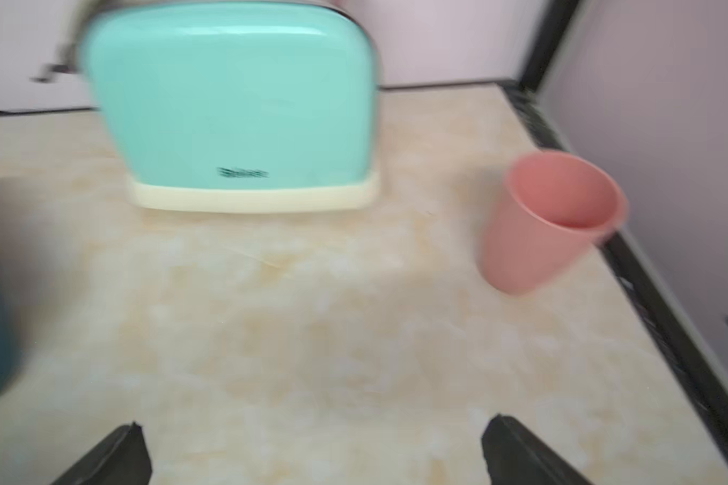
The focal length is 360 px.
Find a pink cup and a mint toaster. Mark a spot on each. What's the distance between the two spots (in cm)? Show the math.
Pink cup: pixel (560, 207), depth: about 30.3 cm
Mint toaster: pixel (223, 60), depth: about 28.3 cm
Difference in the image plane: about 29.8 cm
Depth difference = 30.3 - 28.3 = 2.0 cm
Distance = sqrt(difference in the image plane^2 + depth difference^2) = sqrt(29.8^2 + 2.0^2) = 29.9 cm
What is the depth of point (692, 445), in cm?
26.8
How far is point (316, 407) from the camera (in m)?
0.291
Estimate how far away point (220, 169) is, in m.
0.360
